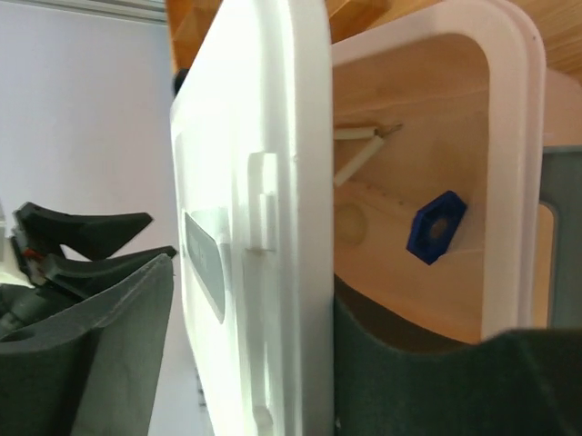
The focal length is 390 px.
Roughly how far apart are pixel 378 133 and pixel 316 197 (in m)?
0.236

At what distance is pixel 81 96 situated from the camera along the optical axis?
0.676m

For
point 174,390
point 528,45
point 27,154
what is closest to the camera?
point 528,45

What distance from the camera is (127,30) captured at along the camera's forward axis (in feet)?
2.401

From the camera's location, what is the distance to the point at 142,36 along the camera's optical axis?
748 mm

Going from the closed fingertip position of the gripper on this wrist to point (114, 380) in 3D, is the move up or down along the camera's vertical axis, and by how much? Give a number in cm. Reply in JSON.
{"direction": "down", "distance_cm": 1.8}

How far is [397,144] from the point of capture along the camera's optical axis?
1.010 ft

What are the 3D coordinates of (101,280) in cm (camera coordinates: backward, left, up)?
(-31.8, 16.2, -5.3)

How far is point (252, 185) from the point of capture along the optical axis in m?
0.105

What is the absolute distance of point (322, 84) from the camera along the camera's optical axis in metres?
0.093

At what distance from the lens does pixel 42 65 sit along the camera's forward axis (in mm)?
639

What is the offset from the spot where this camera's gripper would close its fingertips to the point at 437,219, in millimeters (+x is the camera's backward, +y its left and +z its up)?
(-136, -122, 18)

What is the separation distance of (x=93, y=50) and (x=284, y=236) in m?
0.770

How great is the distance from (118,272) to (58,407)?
292 millimetres

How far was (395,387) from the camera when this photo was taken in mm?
58

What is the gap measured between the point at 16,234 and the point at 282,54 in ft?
1.075

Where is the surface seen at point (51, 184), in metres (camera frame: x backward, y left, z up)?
(-0.641, 0.418, 0.058)

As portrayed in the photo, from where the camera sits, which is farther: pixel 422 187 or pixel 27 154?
pixel 27 154

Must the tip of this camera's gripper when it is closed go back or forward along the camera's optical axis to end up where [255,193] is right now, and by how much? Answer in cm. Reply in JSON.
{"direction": "back", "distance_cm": 4.5}

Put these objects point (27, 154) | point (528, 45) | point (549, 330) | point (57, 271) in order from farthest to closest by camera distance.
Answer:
1. point (27, 154)
2. point (57, 271)
3. point (528, 45)
4. point (549, 330)

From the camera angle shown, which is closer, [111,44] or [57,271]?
[57,271]

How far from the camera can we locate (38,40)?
0.637 m

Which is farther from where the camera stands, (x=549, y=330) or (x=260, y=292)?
(x=260, y=292)

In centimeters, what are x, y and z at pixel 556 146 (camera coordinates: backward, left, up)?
(-24.0, -15.2, 4.1)

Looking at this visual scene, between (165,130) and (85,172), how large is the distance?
179 millimetres

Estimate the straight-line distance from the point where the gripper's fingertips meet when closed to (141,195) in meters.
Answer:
0.648

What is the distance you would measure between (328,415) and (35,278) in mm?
290
